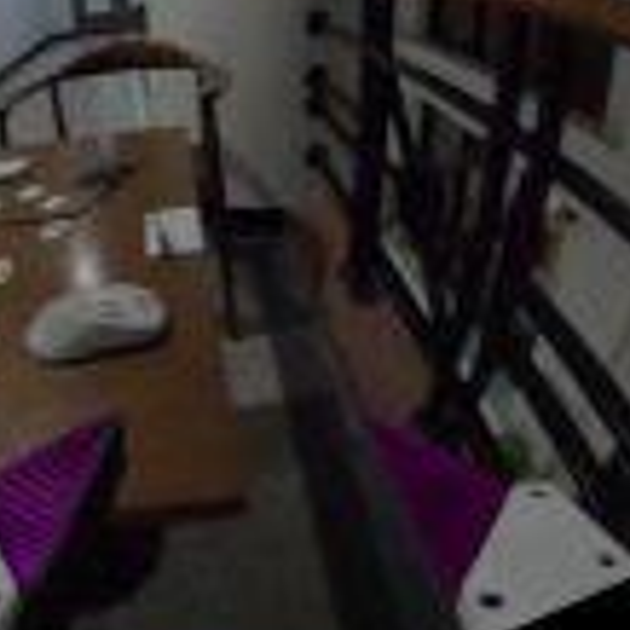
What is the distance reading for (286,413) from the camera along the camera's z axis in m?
1.388

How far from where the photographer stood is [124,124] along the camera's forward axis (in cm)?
327.6

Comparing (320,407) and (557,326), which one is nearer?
(557,326)

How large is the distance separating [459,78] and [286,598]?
5231mm

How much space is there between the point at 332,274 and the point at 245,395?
1.550ft

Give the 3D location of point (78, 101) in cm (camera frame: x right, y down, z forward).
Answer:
(-202.9, -182.8, 375.5)

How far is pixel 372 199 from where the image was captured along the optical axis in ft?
4.246

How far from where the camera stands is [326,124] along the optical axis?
174.4 centimetres

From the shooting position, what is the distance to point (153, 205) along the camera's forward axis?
611 millimetres

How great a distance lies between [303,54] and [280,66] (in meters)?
0.090

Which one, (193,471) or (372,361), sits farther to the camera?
(372,361)

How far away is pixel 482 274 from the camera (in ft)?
2.761

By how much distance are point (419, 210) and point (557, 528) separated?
97.9 centimetres

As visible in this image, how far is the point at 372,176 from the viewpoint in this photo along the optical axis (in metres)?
1.248

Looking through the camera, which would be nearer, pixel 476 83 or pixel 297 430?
pixel 297 430

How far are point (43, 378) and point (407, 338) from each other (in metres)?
1.105

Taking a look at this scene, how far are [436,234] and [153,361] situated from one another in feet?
2.434

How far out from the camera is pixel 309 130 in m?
1.733

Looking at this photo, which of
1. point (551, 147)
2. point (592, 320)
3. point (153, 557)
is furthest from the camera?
point (592, 320)

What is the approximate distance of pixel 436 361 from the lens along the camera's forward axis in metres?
1.009

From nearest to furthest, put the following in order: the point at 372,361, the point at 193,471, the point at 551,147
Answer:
1. the point at 193,471
2. the point at 551,147
3. the point at 372,361

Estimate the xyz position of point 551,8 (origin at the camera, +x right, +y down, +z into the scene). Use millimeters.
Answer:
(276, -315, 432)

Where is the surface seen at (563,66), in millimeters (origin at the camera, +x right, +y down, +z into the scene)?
(329, -294, 527)
